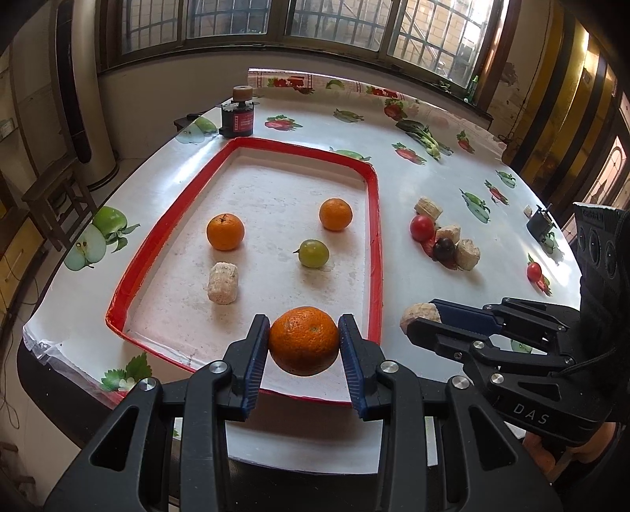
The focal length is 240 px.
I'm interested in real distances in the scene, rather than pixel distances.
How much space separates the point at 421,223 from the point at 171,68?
5.578 feet

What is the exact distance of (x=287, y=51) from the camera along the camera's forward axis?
3.168 ft

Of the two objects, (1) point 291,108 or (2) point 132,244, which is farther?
(1) point 291,108

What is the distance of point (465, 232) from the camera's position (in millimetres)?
306

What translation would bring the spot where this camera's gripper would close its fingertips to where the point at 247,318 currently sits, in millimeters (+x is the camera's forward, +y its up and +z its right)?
(56, -13, -43)

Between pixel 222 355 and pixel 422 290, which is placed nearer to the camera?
pixel 222 355

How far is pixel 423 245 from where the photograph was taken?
272mm

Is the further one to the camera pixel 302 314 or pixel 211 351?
pixel 211 351

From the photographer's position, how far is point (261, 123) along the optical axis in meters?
0.427

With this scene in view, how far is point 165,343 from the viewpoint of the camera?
0.526 ft

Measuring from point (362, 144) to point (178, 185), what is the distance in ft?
1.097

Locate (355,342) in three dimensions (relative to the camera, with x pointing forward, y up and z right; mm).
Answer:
(94, -35, 22)

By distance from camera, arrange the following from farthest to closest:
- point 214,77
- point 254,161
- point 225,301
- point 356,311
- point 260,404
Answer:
point 214,77, point 254,161, point 356,311, point 225,301, point 260,404

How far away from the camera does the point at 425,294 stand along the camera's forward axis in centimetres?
22.8

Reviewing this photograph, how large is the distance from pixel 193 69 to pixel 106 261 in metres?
1.517

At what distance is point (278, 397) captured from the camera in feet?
0.494

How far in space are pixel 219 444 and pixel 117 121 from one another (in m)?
2.180

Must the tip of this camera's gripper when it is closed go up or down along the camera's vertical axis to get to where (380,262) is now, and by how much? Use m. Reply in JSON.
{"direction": "up", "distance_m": 0.032}

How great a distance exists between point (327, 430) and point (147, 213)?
28.2cm

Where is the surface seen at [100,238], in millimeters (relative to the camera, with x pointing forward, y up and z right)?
(196, 21, -220)

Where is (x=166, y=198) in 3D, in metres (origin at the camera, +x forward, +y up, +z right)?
(0.258, 0.073, -0.167)

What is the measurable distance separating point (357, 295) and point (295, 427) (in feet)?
0.412

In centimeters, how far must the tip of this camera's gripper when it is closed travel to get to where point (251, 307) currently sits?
7.5

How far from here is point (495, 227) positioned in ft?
1.114

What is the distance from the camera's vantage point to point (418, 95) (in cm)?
103.3

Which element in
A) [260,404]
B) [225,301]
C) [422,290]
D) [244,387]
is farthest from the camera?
[422,290]

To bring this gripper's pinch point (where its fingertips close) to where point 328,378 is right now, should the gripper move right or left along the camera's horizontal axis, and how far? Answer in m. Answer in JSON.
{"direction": "right", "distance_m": 0.020}
